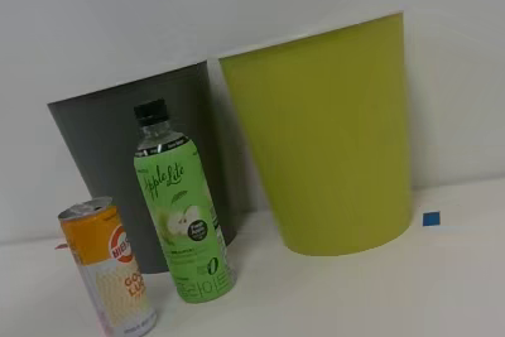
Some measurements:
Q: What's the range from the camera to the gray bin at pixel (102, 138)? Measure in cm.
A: 53.3 centimeters
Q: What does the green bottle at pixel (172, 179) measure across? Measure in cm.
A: 6.2 centimeters
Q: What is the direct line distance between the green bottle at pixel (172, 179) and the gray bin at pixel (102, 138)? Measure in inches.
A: 4.8 inches
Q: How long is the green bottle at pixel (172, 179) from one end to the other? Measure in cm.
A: 20.2 centimeters
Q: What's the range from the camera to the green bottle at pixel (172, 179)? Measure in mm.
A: 465 millimeters
